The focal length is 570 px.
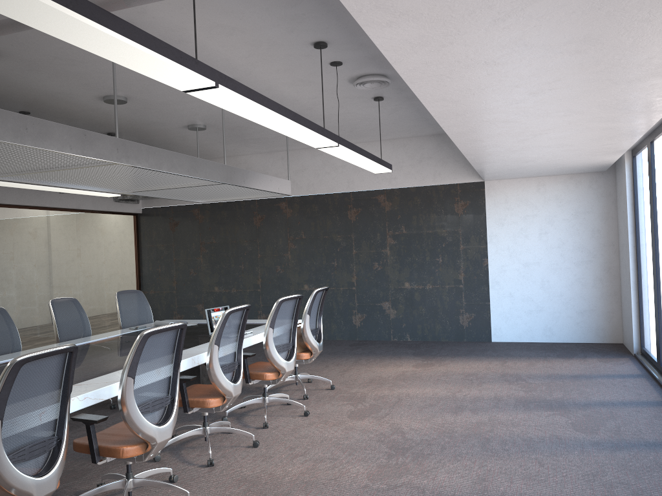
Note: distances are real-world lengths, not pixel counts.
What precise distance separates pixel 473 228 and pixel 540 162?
2136mm

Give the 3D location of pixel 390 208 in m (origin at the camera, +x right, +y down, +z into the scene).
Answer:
(0.99, -0.65, 9.56)

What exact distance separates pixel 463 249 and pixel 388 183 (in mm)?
1653

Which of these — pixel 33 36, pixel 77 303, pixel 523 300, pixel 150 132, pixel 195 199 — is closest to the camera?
pixel 33 36

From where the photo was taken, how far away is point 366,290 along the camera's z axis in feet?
31.9

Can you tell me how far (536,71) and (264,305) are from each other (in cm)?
773

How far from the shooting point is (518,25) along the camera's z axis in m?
2.58

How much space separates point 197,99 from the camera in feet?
21.5

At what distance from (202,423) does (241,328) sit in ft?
4.05

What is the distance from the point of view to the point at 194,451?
15.1 ft

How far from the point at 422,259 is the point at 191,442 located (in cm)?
550

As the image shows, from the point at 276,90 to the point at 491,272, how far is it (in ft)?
15.3

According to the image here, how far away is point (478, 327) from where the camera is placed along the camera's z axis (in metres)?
9.11

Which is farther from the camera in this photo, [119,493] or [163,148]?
[163,148]

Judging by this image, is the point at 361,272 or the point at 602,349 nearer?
the point at 602,349

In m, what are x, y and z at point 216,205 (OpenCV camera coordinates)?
(-2.13, -0.79, 10.65)

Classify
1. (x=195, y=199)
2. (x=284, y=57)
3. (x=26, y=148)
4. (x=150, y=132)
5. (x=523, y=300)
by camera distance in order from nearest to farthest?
(x=26, y=148), (x=284, y=57), (x=195, y=199), (x=150, y=132), (x=523, y=300)

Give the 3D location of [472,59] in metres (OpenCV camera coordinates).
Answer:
(0.75, -1.00, 3.03)

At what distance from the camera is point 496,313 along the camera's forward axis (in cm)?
901

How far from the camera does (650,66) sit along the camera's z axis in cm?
329

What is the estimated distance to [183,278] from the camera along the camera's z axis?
10.9 metres

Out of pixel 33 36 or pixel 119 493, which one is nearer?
pixel 119 493

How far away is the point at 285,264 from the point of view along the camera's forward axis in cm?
1021
